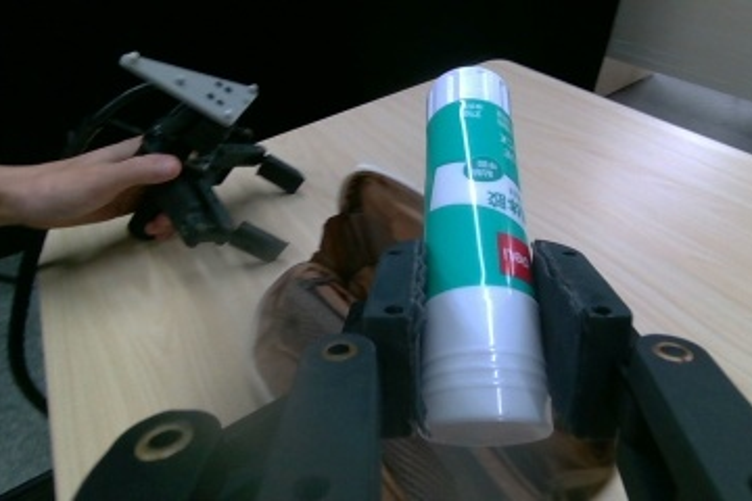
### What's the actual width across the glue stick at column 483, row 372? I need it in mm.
roughly 23 millimeters

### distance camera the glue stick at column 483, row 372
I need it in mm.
roughly 82 millimeters

